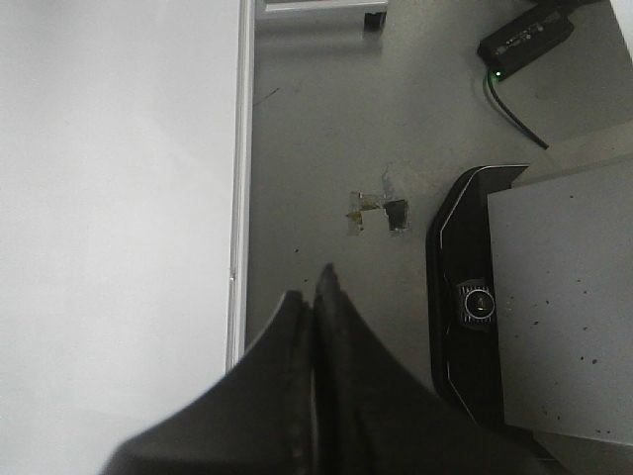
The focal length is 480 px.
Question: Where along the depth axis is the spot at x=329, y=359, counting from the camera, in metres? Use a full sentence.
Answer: The distance between the lens and the spot at x=329, y=359 is 0.094 m.

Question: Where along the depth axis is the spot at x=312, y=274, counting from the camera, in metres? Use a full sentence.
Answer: The distance between the lens and the spot at x=312, y=274 is 1.032 m.

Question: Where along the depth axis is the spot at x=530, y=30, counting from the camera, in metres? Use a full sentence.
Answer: The distance between the lens and the spot at x=530, y=30 is 1.097 m.

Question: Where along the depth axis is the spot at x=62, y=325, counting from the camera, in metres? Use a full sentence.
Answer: The distance between the lens and the spot at x=62, y=325 is 0.281 m.

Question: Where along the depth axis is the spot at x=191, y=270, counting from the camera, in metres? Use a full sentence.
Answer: The distance between the lens and the spot at x=191, y=270 is 0.356 m.

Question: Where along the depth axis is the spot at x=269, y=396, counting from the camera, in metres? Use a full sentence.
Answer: The distance between the lens and the spot at x=269, y=396 is 0.074 m.

